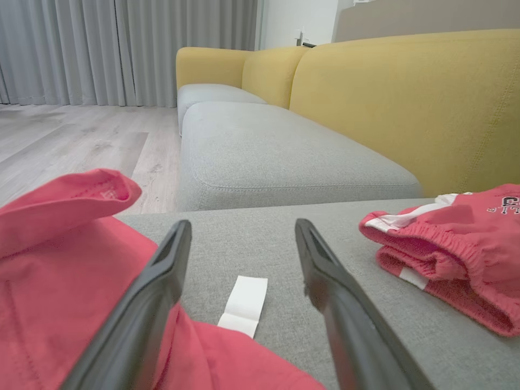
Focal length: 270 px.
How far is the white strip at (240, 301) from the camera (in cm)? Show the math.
Real size ≈ 2.5 cm
Edges: (228, 297), (262, 309)
Apparent size = √((262 − 228)² + (309 − 297)²) = 36 px
Distance = focal length × real size ÷ apparent size = 270 × 2.5 ÷ 36 = 18.8 cm
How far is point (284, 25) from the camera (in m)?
2.289
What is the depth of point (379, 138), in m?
0.835
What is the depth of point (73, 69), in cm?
289.5
